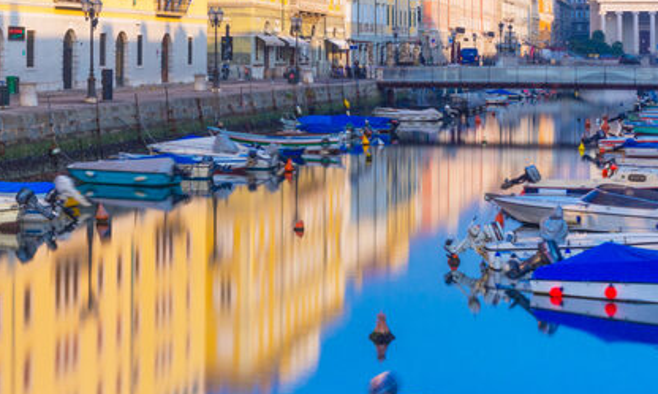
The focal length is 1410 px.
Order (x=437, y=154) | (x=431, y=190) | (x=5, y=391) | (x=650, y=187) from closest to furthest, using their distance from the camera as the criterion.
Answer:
(x=5, y=391) < (x=650, y=187) < (x=431, y=190) < (x=437, y=154)

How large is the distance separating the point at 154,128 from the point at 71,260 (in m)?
26.3

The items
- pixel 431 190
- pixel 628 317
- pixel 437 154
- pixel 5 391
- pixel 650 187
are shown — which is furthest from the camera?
pixel 437 154

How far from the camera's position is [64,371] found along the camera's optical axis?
829 inches

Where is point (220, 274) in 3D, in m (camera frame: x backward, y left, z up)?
(-30.68, 2.37, -1.70)

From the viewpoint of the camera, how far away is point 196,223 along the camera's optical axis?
126ft

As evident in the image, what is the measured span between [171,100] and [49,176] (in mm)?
17375

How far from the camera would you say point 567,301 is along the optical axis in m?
26.5

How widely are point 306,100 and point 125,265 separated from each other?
159 feet

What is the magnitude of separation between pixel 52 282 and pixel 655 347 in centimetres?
1192

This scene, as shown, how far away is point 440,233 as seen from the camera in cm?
3855

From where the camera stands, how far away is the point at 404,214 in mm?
42792

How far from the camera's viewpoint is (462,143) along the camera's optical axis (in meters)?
74.4

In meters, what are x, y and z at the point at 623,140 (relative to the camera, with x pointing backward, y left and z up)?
(-60.59, -12.52, 2.43)

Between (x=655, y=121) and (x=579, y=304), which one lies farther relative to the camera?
(x=655, y=121)

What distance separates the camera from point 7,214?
113 ft

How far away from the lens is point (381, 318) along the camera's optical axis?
2385 cm

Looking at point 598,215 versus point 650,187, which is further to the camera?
point 650,187

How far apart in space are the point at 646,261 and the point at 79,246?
44.8 feet

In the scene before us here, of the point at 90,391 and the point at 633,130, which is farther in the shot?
the point at 633,130

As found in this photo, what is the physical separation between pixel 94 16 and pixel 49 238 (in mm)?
24592

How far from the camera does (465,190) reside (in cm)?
4969

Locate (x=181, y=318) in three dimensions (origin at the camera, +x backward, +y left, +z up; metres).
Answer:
(-25.81, 2.73, -2.25)
